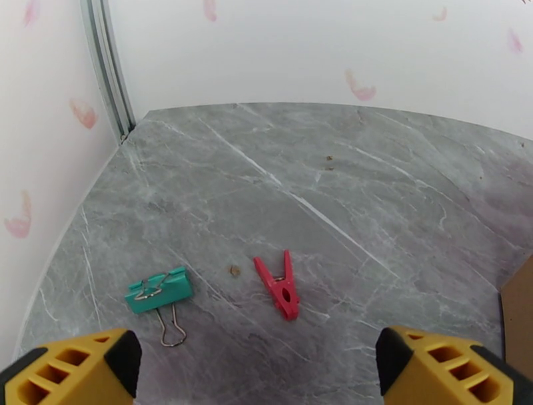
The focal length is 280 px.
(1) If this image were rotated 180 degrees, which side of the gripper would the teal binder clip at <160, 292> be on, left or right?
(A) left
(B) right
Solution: (B) right
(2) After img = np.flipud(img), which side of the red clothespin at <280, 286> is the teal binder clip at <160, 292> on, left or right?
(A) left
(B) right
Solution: (A) left
